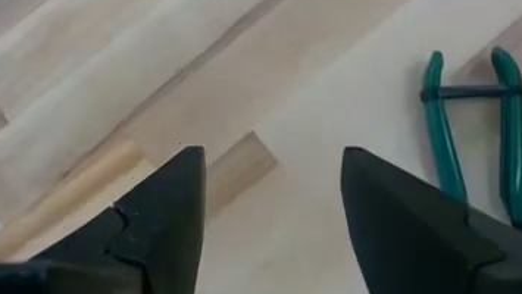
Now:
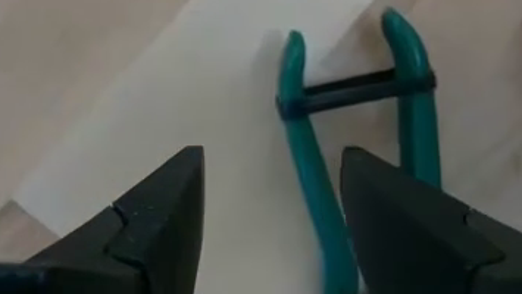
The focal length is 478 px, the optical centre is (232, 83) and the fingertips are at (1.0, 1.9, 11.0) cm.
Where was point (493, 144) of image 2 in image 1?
out of view
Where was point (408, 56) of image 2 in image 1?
[509, 75]
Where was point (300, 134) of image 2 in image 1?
[435, 111]
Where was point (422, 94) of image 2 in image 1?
[517, 97]
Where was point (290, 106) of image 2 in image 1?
[429, 92]
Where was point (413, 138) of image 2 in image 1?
[510, 131]
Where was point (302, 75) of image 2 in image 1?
[439, 75]
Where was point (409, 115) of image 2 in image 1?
[508, 113]
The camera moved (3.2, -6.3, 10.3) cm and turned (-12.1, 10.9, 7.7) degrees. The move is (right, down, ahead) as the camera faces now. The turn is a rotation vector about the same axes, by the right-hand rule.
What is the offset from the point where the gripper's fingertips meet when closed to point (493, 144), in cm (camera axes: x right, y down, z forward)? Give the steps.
Same point in image 1: out of view, so can't triangulate
Estimated depth ≈ 16.7 cm
Right of the camera = (x - centre x) * depth / focal length = (493 - 232) * 16.7 / 478 = 9.1 cm
Down from the camera = (y - centre y) * depth / focal length = (144 - 83) * 16.7 / 478 = 2.1 cm
From the fingertips = (right, down, depth) - fingertips = (9.1, 2.1, 16.7) - (1.0, 1.9, 11.0) = (8.1, 0.2, 5.7) cm
Would closing now pinch that exact spot? no
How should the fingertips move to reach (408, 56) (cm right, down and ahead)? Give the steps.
Same point in image 1: (509, 75)
Lens distortion: small
With the camera's turn undone = (509, 75) rotated by (12.1, -10.9, -7.7) degrees = (395, -52)
Disparity in y = -52 - 56 = -108 px
Pixels from centre = -52 - 83 = -135 px
Depth = (focal length * move down - pixels from centre * move ahead) / disparity = (478 * (-6.3) - (-135) * 10.3) / (-108) = (-3011.4 - (-1390.5)) / (-108) = -1620.9 / (-108) = 15.0 cm
Right of the camera = (x - centre x) * depth / focal length = (408 - 232) * 15.0 / 478 = 5.5 cm
Down from the camera = (y - centre y) * depth / focal length = (56 - 83) * 15.0 / 478 = -0.8 cm
From the fingertips = (right, down, depth) - fingertips = (5.5, -0.8, 15.0) - (1.0, 1.9, 11.0) = (4.5, -2.7, 4.0) cm
Would closing now pinch that exact spot? no
